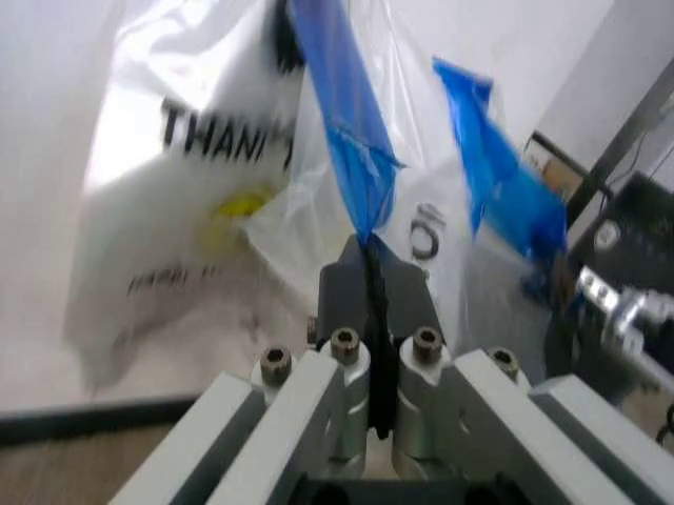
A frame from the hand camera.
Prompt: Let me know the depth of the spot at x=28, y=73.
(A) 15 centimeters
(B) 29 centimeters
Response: (B)

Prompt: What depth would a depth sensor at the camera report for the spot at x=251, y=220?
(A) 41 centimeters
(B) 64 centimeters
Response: (A)

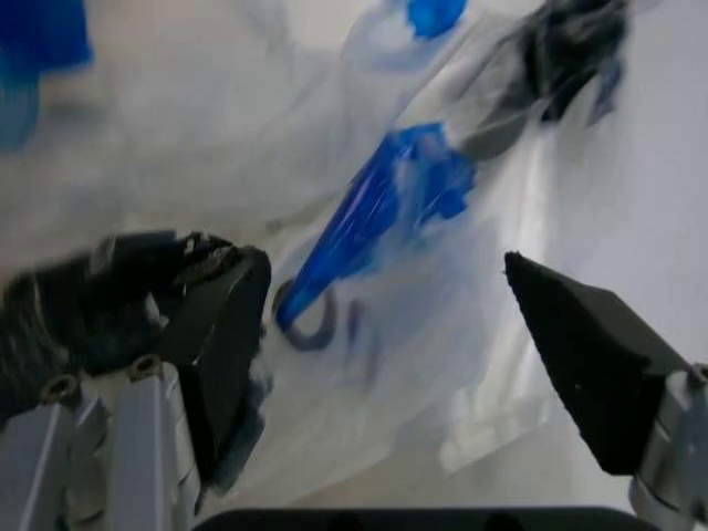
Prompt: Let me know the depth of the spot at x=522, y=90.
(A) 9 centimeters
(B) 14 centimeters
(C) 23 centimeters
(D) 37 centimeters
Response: (C)

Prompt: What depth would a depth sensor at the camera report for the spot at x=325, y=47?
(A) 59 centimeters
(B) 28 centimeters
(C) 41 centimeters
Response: (B)

